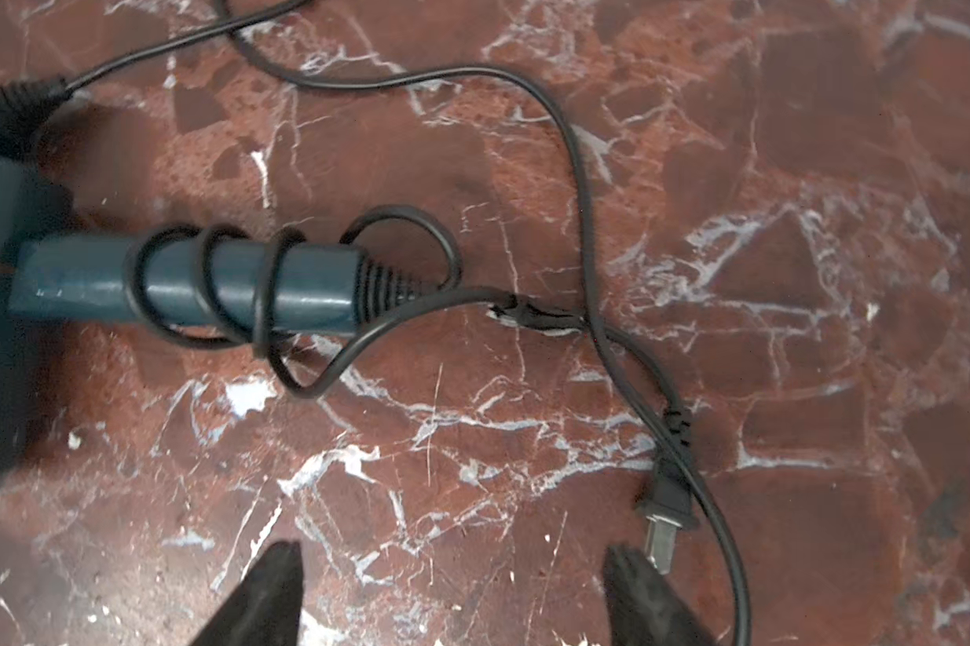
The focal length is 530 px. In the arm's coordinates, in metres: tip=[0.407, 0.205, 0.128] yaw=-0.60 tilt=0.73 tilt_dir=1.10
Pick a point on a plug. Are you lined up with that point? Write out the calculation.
Plug: pixel (660, 517)
Going straight down, the gripper lands at: (483, 486)
Gap right in the image: about 0.064 m
Gap up in the image: about -0.007 m
Image right, in the arm's axes = (cos(yaw), sin(yaw)) = (cos(-0.60), sin(-0.60)) = (0.825, -0.565)
Image up, in the arm's axes = (-sin(yaw), cos(yaw)) = (0.565, 0.825)
Move = gap right * image right + gap up * image up = 0.064 * (0.825, -0.565) + (-0.007) * (0.565, 0.825) = (0.049, -0.042) m
New position = tip + move = (0.407, 0.205) + (0.049, -0.042) = (0.456, 0.163) m
Distance to move = sqrt(0.049^2 + (-0.042)^2) = 0.065 m
Lined up (within 0.02 m)? 0.065 >= 0.02, so no
